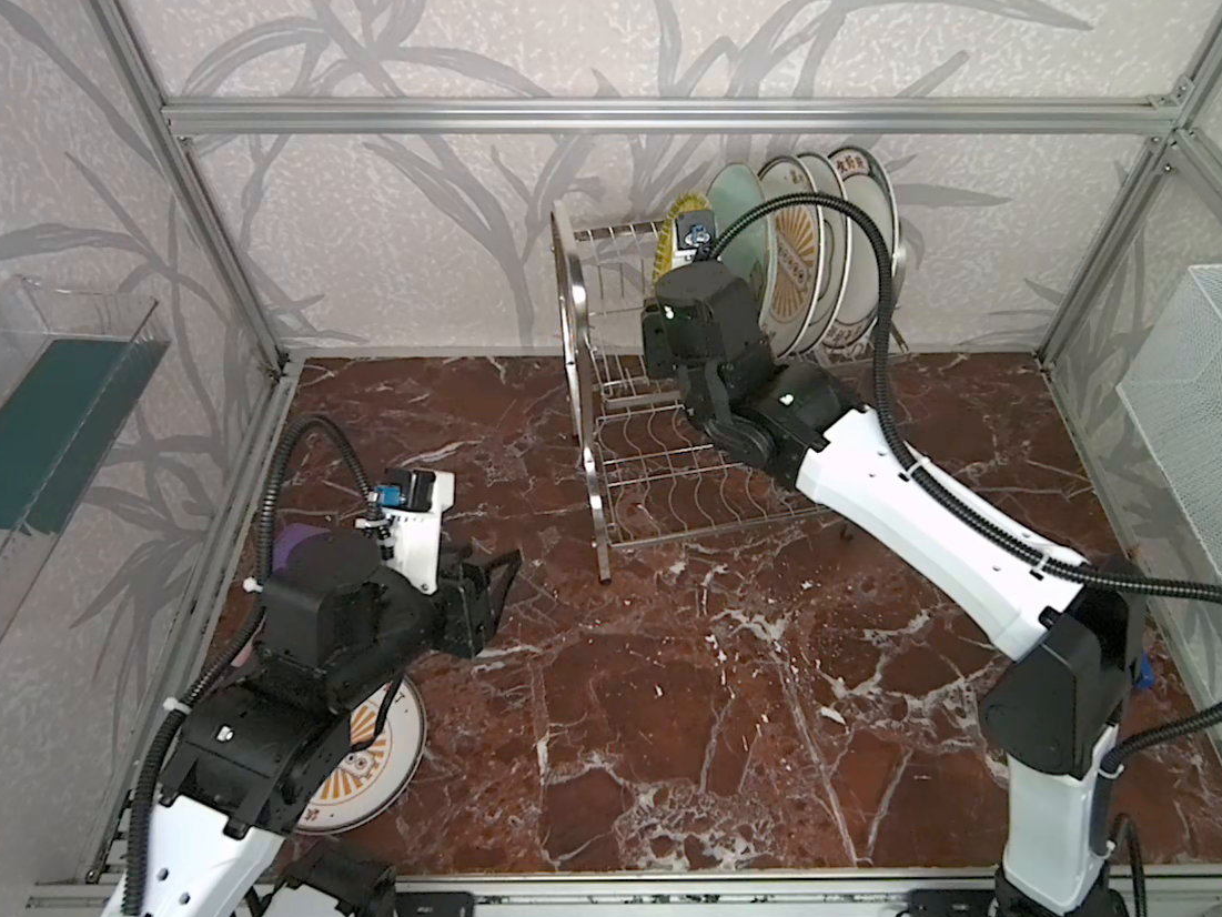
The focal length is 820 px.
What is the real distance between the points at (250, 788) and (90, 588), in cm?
54.6
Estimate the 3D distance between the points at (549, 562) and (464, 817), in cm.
30.1
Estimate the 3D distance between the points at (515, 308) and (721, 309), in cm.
70.0
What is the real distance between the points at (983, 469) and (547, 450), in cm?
59.4
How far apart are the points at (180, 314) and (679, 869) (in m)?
0.885
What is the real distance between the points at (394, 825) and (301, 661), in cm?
40.7
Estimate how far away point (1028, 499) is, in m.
1.084
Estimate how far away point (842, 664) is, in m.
0.935
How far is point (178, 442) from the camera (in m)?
1.037
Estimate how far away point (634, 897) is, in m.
0.784
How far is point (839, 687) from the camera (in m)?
0.909
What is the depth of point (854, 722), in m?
0.886
